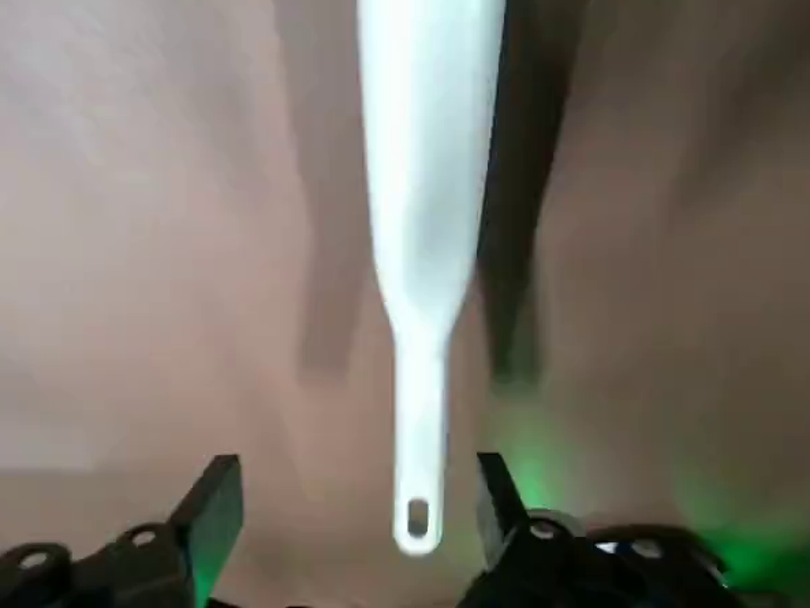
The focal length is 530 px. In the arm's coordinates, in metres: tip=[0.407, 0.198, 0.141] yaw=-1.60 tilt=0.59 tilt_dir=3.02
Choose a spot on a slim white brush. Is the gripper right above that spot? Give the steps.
Slim white brush: pixel (430, 6)
Going straight down, the gripper lands at: (382, 284)
Gap right in the picture ≈ 0.015 m
Gap up in the picture ≈ 0.105 m
Picture right, in the arm's axes = (cos(yaw), sin(yaw)) = (cos(-1.60), sin(-1.60)) = (-0.029, -1.000)
Picture up, in the arm's axes = (-sin(yaw), cos(yaw)) = (1.000, -0.029)
Move = gap right · picture right + gap up · picture up = 0.015 · (-0.029, -1.000) + 0.105 · (1.000, -0.029) = (0.105, -0.018) m
Goal = tip + move = (0.407, 0.198) + (0.105, -0.018) = (0.512, 0.180) m
Length of the move = √(0.105² + (-0.018)²) = 0.107 m
Lined up (within 0.02 m)? 0.107 ≥ 0.02, so no
